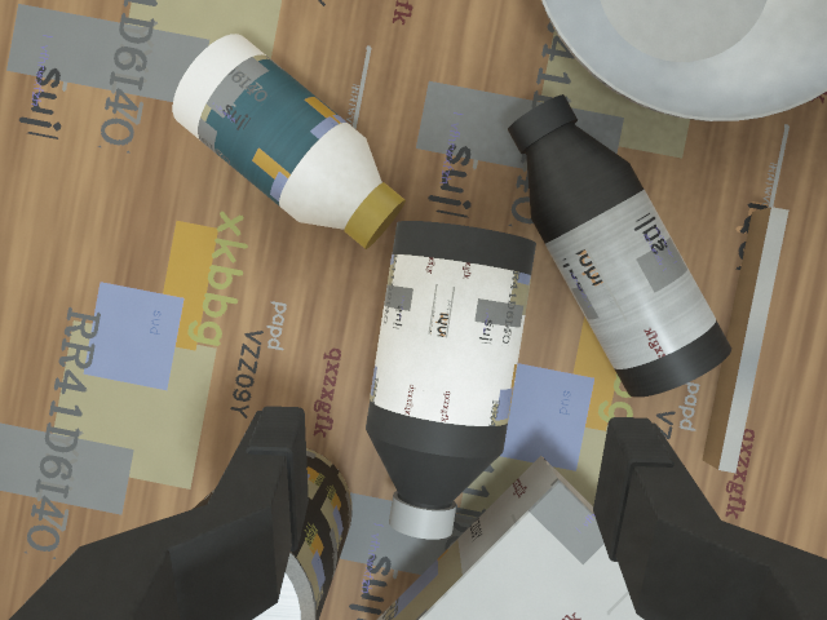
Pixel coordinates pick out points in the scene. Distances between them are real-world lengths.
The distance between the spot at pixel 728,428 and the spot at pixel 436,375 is 15.2 cm.
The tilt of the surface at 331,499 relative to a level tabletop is 90 degrees.
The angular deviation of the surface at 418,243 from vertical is 50 degrees.
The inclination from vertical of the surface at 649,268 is 82 degrees.
